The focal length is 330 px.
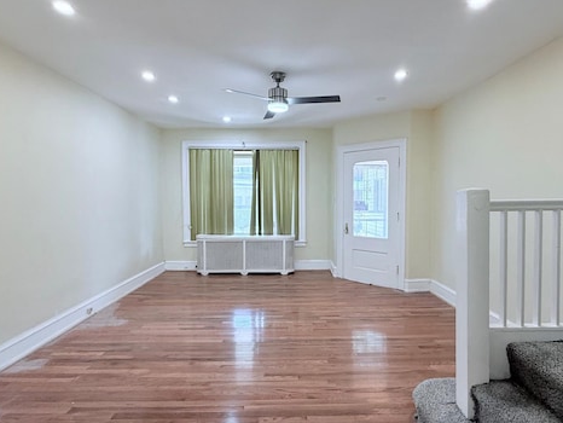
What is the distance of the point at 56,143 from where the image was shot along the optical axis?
3.31 m

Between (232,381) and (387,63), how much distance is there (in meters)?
2.94

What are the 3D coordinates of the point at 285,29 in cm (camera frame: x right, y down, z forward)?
(3, -131, 238)

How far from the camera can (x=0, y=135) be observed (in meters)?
2.70

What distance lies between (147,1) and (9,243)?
7.24 ft

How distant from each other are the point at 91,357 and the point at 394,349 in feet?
8.51

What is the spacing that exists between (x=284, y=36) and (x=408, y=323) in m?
3.00

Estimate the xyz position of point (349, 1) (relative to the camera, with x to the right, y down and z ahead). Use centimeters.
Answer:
(43, -131, 205)

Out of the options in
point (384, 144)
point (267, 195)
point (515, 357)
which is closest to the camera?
point (515, 357)

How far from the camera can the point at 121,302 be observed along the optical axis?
14.2 feet

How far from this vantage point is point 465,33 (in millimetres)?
2406

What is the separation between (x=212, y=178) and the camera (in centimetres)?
595

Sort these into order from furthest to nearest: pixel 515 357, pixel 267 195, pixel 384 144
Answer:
pixel 267 195 → pixel 384 144 → pixel 515 357

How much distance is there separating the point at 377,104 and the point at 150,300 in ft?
13.0

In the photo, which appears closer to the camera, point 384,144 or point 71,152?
point 71,152

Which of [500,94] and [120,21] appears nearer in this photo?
[120,21]

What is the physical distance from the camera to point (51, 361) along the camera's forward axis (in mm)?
2774

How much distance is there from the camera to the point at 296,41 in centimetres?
255

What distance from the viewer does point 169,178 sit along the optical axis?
6.01 m

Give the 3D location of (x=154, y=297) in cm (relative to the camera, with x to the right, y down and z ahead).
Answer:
(-170, 116, 452)

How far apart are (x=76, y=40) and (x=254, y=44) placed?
4.48 feet

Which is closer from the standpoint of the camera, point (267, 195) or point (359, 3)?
point (359, 3)

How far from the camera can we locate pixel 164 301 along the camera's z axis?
172 inches
